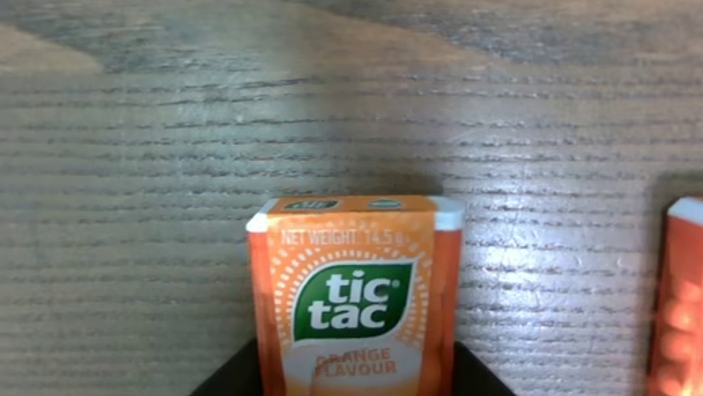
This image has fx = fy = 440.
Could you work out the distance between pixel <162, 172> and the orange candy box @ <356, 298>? 4.5 cm
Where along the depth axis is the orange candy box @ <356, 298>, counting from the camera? 7.5 cm
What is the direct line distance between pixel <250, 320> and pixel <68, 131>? 5.2 cm
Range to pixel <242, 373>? 7.8 cm
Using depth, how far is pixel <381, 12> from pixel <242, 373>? 7.0 cm
